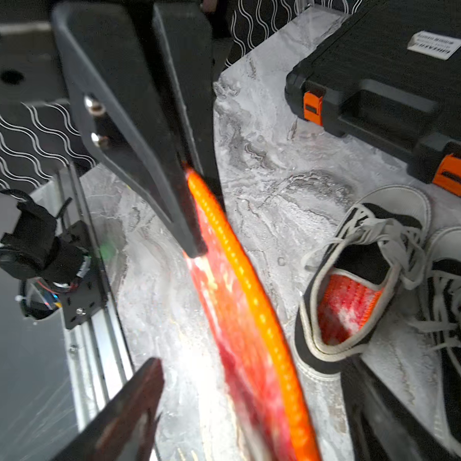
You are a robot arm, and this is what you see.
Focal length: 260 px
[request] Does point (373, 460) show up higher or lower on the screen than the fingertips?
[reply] Lower.
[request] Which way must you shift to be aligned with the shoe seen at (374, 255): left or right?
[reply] Right.
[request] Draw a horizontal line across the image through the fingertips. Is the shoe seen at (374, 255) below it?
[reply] No.
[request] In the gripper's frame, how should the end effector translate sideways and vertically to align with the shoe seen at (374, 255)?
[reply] Right: 13.1 centimeters, down: 6.7 centimeters.
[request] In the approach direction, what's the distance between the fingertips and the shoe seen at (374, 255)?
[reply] 18.0 centimeters.
